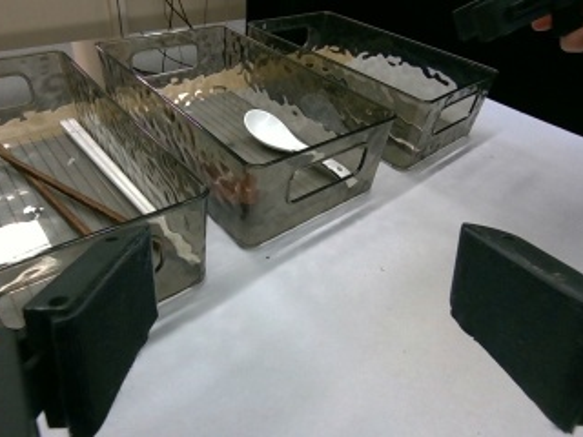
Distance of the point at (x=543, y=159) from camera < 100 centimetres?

Yes.

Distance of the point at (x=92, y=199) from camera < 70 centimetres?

Yes.

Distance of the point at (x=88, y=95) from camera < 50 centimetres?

Yes.

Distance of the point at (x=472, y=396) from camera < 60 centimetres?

Yes.

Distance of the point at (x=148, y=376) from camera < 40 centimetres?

Yes.

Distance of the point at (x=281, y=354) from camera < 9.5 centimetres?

No.

